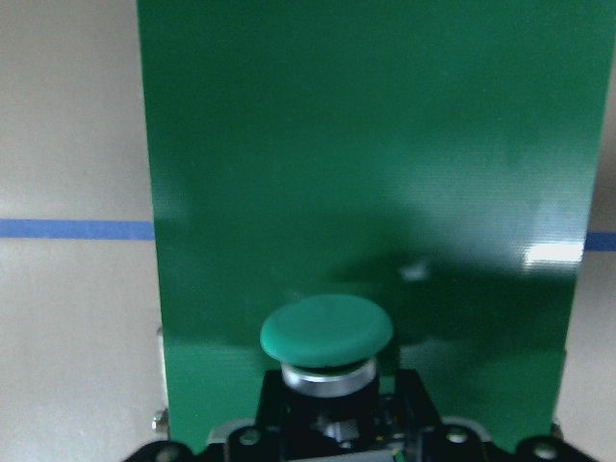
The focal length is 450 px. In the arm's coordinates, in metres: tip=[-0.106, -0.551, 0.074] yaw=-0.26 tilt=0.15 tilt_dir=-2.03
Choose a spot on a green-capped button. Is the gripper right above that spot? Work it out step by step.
Green-capped button: at (321, 331)
Going straight down, the gripper lands at: (345, 392)
Gap right in the picture: about -0.008 m
Gap up in the picture: about 0.030 m
Picture right, in the arm's axes = (cos(yaw), sin(yaw)) = (cos(-0.26), sin(-0.26)) = (0.966, -0.257)
Picture up, in the arm's axes = (-sin(yaw), cos(yaw)) = (0.257, 0.966)
Move = gap right * picture right + gap up * picture up = -0.008 * (0.966, -0.257) + 0.030 * (0.257, 0.966) = (0.000, 0.031) m
Goal = tip + move = (-0.106, -0.551) + (0.000, 0.031) = (-0.106, -0.520) m
Distance to move = sqrt(0.000^2 + 0.031^2) = 0.031 m
Lined up (within 0.02 m)? 0.031 >= 0.02, so no
